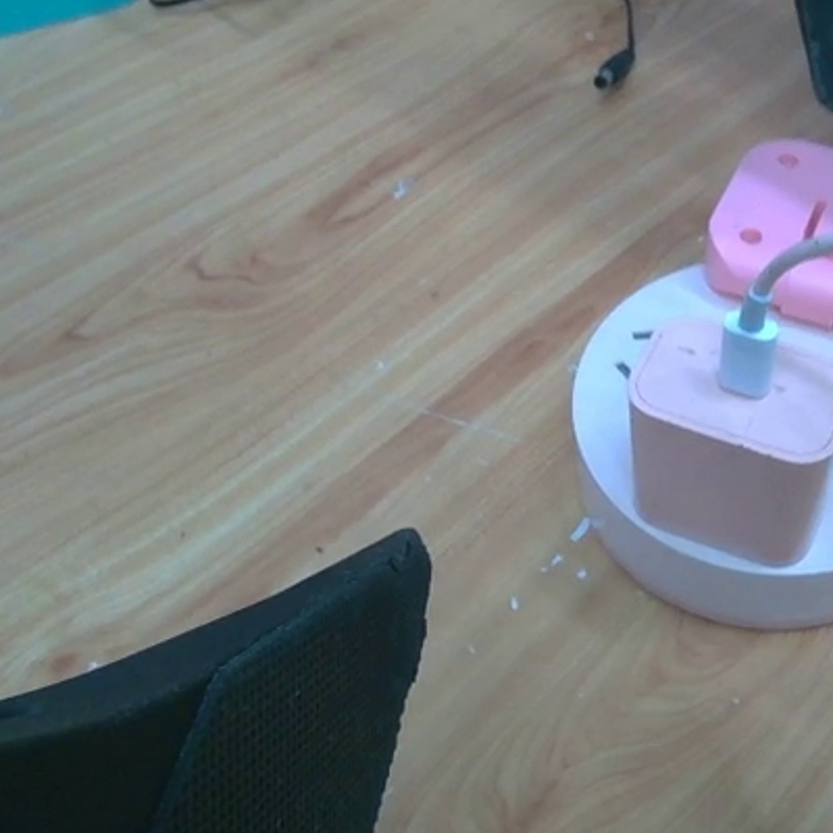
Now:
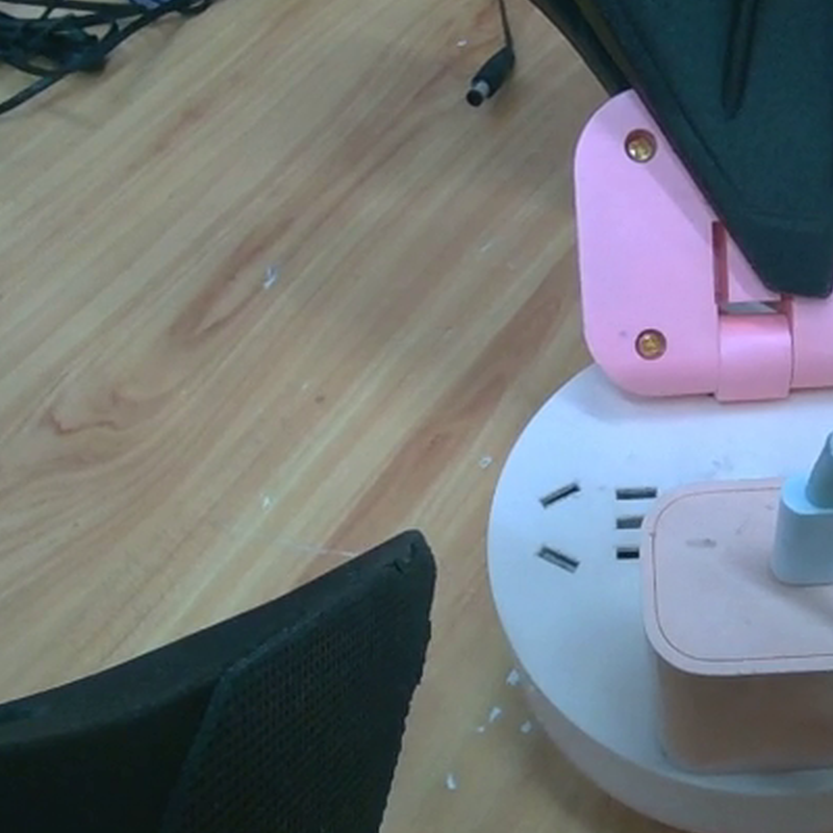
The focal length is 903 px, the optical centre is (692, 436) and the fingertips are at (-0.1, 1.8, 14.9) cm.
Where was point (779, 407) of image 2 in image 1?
[824, 333]
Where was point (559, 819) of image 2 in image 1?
[598, 647]
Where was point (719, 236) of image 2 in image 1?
[818, 210]
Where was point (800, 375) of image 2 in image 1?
out of view
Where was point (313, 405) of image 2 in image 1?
[428, 298]
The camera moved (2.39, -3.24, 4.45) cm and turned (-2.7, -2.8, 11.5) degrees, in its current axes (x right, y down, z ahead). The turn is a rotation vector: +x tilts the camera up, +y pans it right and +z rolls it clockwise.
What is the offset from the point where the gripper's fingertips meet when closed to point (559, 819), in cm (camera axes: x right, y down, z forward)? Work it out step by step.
In image 1: (598, 647)
Lens distortion: small
Corrected for the turn = (598, 647) rotated by (2.7, 2.8, -11.5) degrees = (682, 612)
Parallax in y = 612 − 819 = -207 px
Pixels from centre = 612 − 436 = 176 px
Depth = (focal length × move down − pixels from centre × move ahead) / parallax = (903 × (-3.24) − 176 × 4.45) / (-207) = (-2925.72 − 783.2) / (-207) = -3708.92 / (-207) = 17.9 cm
Right of the camera = (x − centre x) × depth / focal length = (559 − 692) × 17.9 / 903 = -2.6 cm
Down from the camera = (y − centre y) × depth / focal length = (819 − 436) × 17.9 / 903 = 7.6 cm
Offset = (right, down, depth) − fingertips = (-2.6, 7.6, 17.9) − (-0.1, 1.8, 14.9) = (-2.5, 5.8, 3.0) cm
If I closed now, would that point be between the fingertips? no
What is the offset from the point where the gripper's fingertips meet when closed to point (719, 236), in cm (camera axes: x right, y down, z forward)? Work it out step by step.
In image 1: (818, 210)
Lens distortion: small
Corrected for the turn = (818, 210) rotated by (2.7, 2.8, -11.5) degrees = (812, 137)
Parallax in y = 137 − 236 = -99 px
Pixels from centre = 137 − 436 = -299 px
Depth = (focal length × move down − pixels from centre × move ahead) / parallax = (903 × (-3.24) − (-299) × 4.45) / (-99) = (-2925.72 − (-1330.55)) / (-99) = -1595.17 / (-99) = 16.1 cm
Right of the camera = (x − centre x) × depth / focal length = (719 − 692) × 16.1 / 903 = 0.5 cm
Down from the camera = (y − centre y) × depth / focal length = (236 − 436) × 16.1 / 903 = -3.6 cm
Offset = (right, down, depth) − fingertips = (0.5, -3.6, 16.1) − (-0.1, 1.8, 14.9) = (0.6, -5.4, 1.2) cm
If I closed now, would that point be between the fingertips? no
